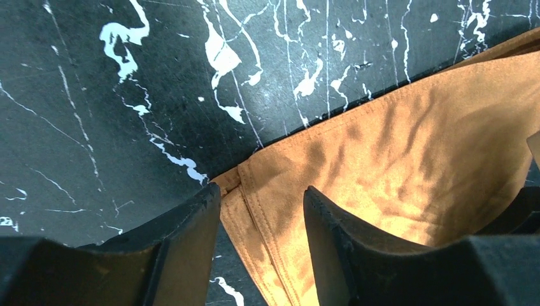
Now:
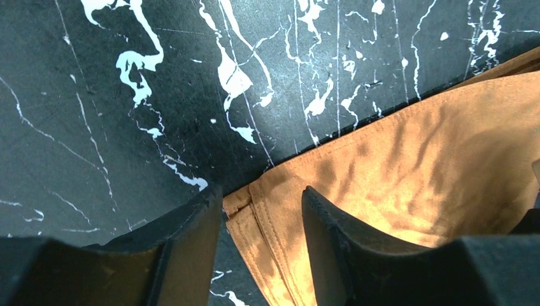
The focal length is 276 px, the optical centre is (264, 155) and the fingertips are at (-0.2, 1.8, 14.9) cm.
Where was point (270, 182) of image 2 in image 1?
[259, 164]
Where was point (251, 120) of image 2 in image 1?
[240, 99]
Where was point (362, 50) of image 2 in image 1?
[351, 29]
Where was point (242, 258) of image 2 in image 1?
[232, 242]
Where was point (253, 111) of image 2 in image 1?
[242, 89]
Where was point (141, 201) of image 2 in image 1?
[127, 181]
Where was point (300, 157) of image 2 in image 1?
[290, 139]
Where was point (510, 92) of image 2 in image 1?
[499, 75]
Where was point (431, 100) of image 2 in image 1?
[421, 83]
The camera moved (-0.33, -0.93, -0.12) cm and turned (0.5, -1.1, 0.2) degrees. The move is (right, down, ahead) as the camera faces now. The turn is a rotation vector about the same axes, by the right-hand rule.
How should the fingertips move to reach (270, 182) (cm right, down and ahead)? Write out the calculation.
Match in image 1: (259, 164)
Lens distortion: small
Without the rotation = (259, 164) rotated by (-0.5, 1.1, -0.2) degrees = (264, 166)
Disparity in y = 166 − 182 = -16 px
Pixels from centre = 166 − 155 = 11 px
Depth = (focal length × move down − pixels from centre × move ahead) ÷ disparity = (276 × (-0.93) − 11 × (-0.12)) ÷ (-16) = (-256.68 − (-1.32)) ÷ (-16) = -255.36 ÷ (-16) = 16.0 cm
Right of the camera = (x − centre x) × depth ÷ focal length = (270 − 264) × 16.0 ÷ 276 = 0.3 cm
Down from the camera = (y − centre y) × depth ÷ focal length = (182 − 155) × 16.0 ÷ 276 = 1.6 cm
Offset = (right, down, depth) − fingertips = (0.3, 1.6, 16.0) − (-0.2, 1.8, 14.9) = (0.5, -0.2, 1.1) cm
Between the fingers? maybe
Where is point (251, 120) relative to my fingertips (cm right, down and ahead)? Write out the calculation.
Match in image 1: (240, 99)
Lens distortion: small
Without the rotation = (240, 99) rotated by (-0.5, 1.1, -0.2) degrees = (245, 102)
Disparity in y = 102 − 120 = -18 px
Pixels from centre = 102 − 155 = -53 px
Depth = (focal length × move down − pixels from centre × move ahead) ÷ disparity = (276 × (-0.93) − (-53) × (-0.12)) ÷ (-18) = (-256.68 − 6.36) ÷ (-18) = -263.04 ÷ (-18) = 14.6 cm
Right of the camera = (x − centre x) × depth ÷ focal length = (251 − 264) × 14.6 ÷ 276 = -0.7 cm
Down from the camera = (y − centre y) × depth ÷ focal length = (120 − 155) × 14.6 ÷ 276 = -1.9 cm
Offset = (right, down, depth) − fingertips = (-0.7, -1.9, 14.6) − (-0.2, 1.8, 14.9) = (-0.5, -3.7, -0.3) cm
Between the fingers? no
